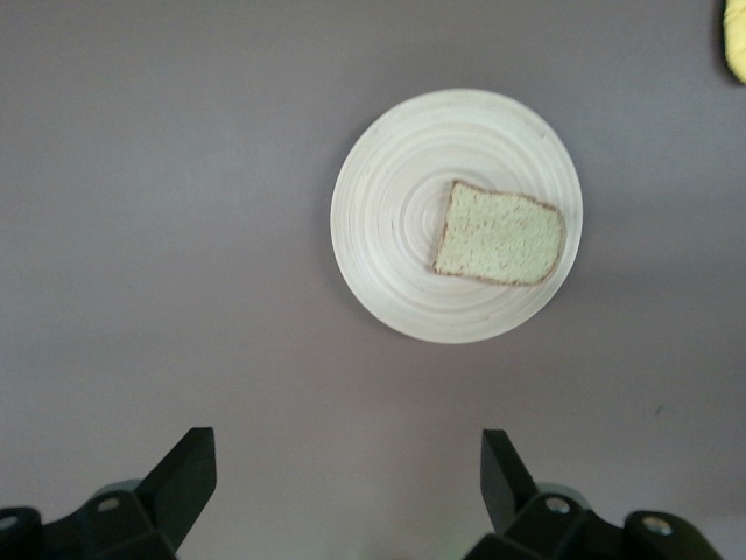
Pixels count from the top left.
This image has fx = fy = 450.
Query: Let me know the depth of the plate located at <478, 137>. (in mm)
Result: I'd say 537 mm.
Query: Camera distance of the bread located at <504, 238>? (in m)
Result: Maybe 0.547 m.
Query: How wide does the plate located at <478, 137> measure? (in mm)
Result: Around 302 mm across.
